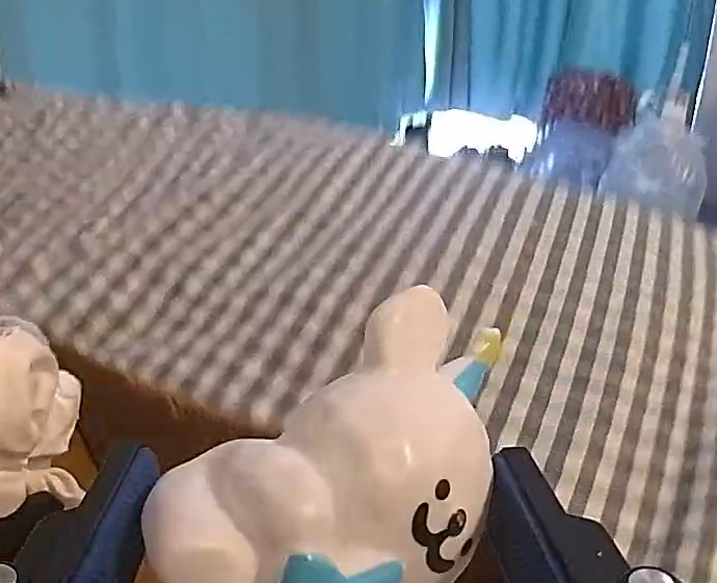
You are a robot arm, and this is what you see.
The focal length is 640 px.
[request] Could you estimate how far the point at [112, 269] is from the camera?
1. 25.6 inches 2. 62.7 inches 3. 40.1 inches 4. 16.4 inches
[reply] 4.
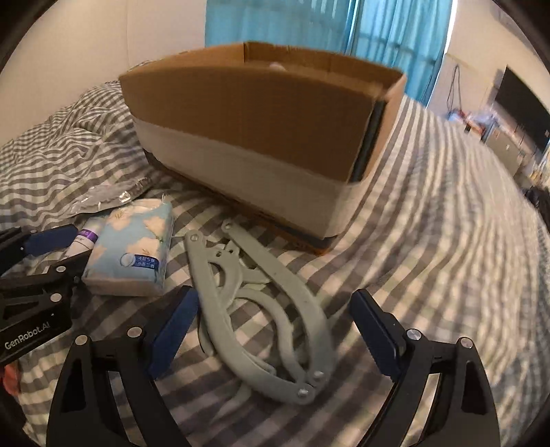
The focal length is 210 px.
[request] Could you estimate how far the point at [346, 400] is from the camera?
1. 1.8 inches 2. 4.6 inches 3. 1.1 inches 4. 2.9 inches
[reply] 4.
